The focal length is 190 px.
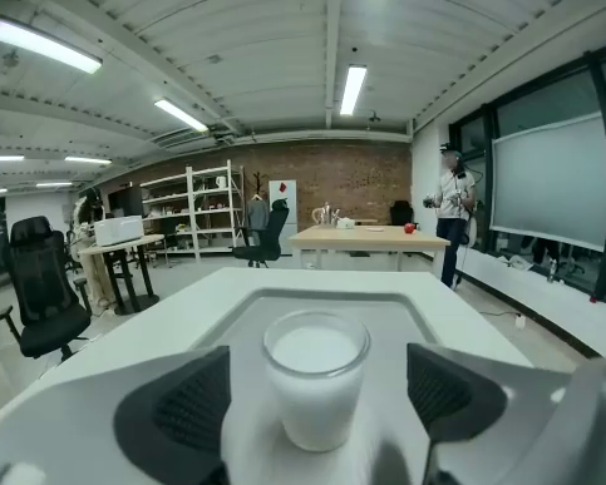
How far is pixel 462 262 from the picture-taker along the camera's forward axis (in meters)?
1.972

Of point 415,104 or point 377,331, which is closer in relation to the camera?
point 377,331

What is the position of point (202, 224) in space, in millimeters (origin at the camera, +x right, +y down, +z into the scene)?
(-2175, -399, 3932)

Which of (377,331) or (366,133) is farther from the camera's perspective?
(366,133)

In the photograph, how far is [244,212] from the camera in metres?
3.766

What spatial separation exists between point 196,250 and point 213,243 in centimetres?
52.5

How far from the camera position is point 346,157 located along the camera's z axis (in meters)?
3.406

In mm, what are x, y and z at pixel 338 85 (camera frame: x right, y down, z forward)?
(416, -2133, 2154)

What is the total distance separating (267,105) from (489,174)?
3.272 metres

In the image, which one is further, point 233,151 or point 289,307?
point 233,151

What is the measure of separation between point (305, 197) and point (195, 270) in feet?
7.662

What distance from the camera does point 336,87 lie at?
85.99 inches

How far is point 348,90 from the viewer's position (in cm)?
182.3

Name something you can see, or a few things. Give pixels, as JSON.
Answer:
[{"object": "cup", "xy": [316, 371]}]

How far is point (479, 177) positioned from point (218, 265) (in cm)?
419.4

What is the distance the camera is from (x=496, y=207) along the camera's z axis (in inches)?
62.98

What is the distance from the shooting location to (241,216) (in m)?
3.788

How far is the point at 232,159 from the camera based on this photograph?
365.1 cm
